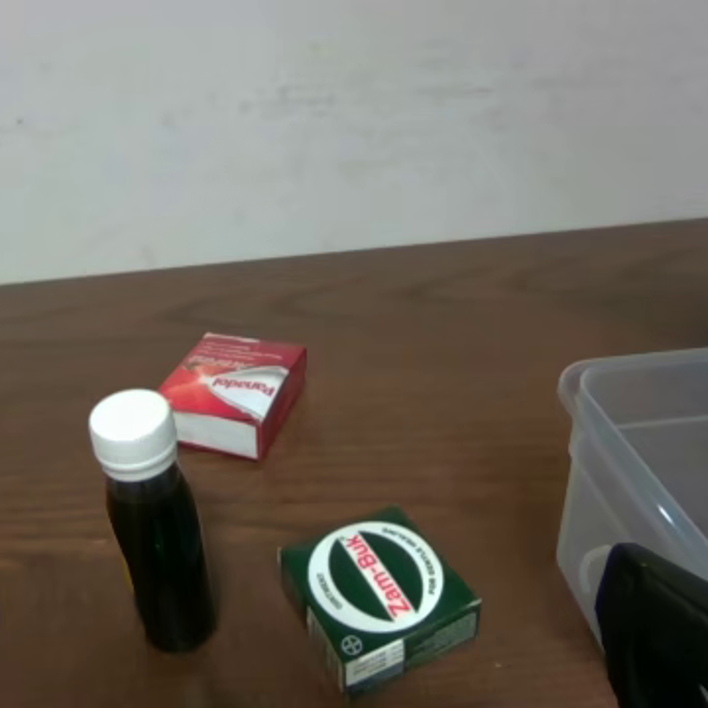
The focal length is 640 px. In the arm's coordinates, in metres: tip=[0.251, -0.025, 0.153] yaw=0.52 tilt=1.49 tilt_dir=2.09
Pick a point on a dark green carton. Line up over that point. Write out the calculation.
Dark green carton: pixel (386, 606)
Going straight down, the gripper lands: below the image
Error right in the image ≈ 0.037 m
Error up in the image ≈ 0.100 m
Image right, in the arm's axes = (cos(yaw), sin(yaw)) = (cos(0.52), sin(0.52)) = (0.868, 0.497)
Image up, in the arm's axes = (-sin(yaw), cos(yaw)) = (-0.497, 0.868)
Move = error right × image right + error up × image up = 0.037 × (0.868, 0.497) + 0.100 × (-0.497, 0.868) = (-0.018, 0.105) m
Goal = tip + move = (0.251, -0.025) + (-0.018, 0.105) = (0.233, 0.080) m
Distance to move = √((-0.018)² + 0.105²) = 0.107 m
Lined up already (within 0.02 m)? 0.107 ≥ 0.02, so no
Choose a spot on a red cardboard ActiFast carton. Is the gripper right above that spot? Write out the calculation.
Red cardboard ActiFast carton: pixel (233, 384)
Going straight down, the gripper lands: below the image
Error right in the image ≈ -0.033 m
Error up in the image ≈ 0.250 m
Image right, in the arm's axes = (cos(yaw), sin(yaw)) = (cos(0.52), sin(0.52)) = (0.868, 0.497)
Image up, in the arm's axes = (-sin(yaw), cos(yaw)) = (-0.497, 0.868)
Move = error right × image right + error up × image up = -0.033 × (0.868, 0.497) + 0.250 × (-0.497, 0.868) = (-0.153, 0.201) m
Goal = tip + move = (0.251, -0.025) + (-0.153, 0.201) = (0.098, 0.176) m
Distance to move = √((-0.153)² + 0.201²) = 0.253 m
Lined up (within 0.02 m)? 0.253 ≥ 0.02, so no
